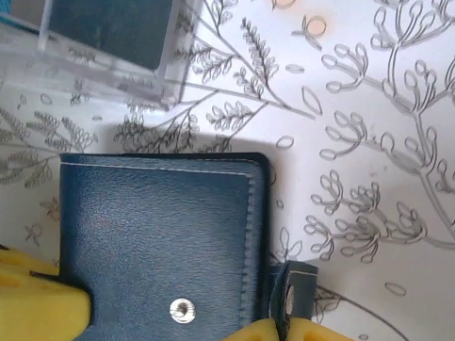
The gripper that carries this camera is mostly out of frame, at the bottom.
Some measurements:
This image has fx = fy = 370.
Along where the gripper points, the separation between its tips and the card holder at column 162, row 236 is 4 cm.
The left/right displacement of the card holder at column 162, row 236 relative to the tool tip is 4 cm to the left.
